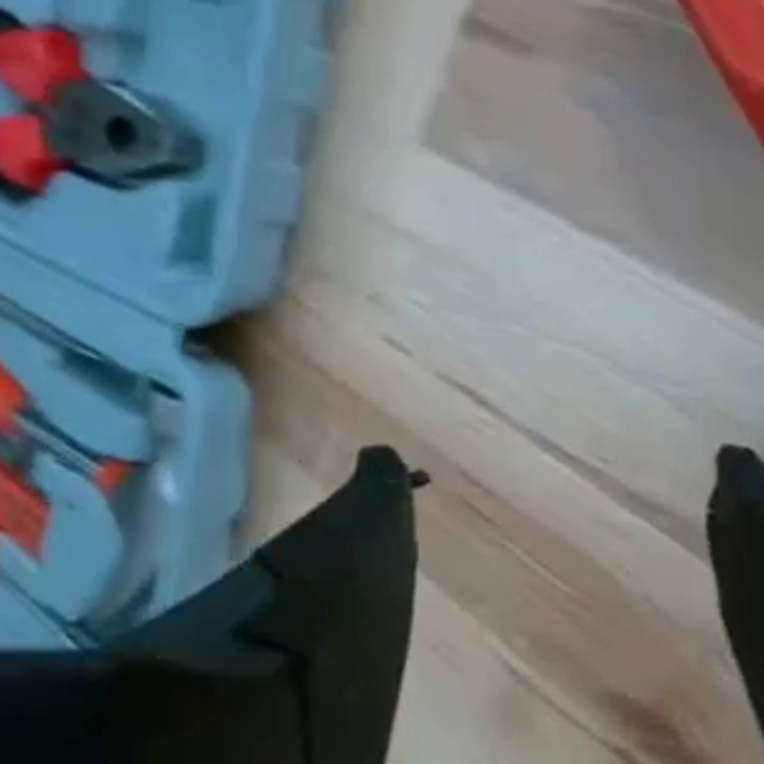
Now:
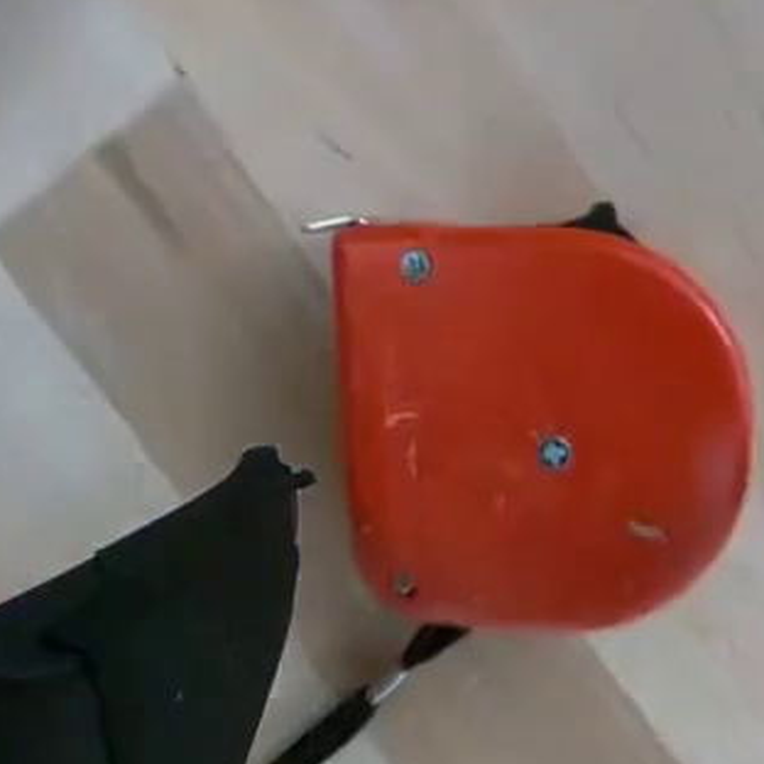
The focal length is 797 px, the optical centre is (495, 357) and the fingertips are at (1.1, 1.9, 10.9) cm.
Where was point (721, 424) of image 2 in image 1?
out of view
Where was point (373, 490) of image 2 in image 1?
[739, 52]
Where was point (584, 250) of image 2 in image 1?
out of view
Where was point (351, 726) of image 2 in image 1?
out of view
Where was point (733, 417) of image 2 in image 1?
out of view
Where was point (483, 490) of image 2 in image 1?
out of view
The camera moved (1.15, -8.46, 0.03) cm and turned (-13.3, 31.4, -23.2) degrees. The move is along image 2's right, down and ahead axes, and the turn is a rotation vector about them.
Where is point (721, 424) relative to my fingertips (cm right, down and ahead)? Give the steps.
Match in image 1: out of view, so can't triangulate
Depth by eye ~ 10.6 cm
Right of the camera = (x - centre x) * depth / focal length = (721 - 495) * 10.6 / 797 = 3.0 cm
Down from the camera = (y - centre y) * depth / focal length = (424 - 357) * 10.6 / 797 = 0.9 cm
Offset = (right, down, depth) - fingertips = (3.0, 0.9, 10.6) - (1.1, 1.9, 10.9) = (1.9, -1.0, -0.3) cm
Would closing now pinch that exact spot? maybe
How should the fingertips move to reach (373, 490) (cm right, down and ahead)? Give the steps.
Match in image 1: (739, 52)
Lens distortion: small
Corrected for the turn = (739, 52) rotated by (13.3, -31.4, 23.2) degrees = (450, -115)
Shift in y = -115 - 490 = -605 px
Pixels from centre = -115 - 357 = -472 px
Depth = (focal length * move down - pixels from centre * move ahead) / shift = (797 * (-8.46) - (-472) * 0.03) / (-605) = (-6742.62 - (-14.16)) / (-605) = -6728.46 / (-605) = 11.1 cm
Right of the camera = (x - centre x) * depth / focal length = (373 - 495) * 11.1 / 797 = -1.7 cm
Down from the camera = (y - centre y) * depth / focal length = (490 - 357) * 11.1 / 797 = 1.9 cm
Offset = (right, down, depth) - fingertips = (-1.7, 1.9, 11.1) - (1.1, 1.9, 10.9) = (-2.8, 0.0, 0.2) cm
Would closing now pinch that exact spot? maybe
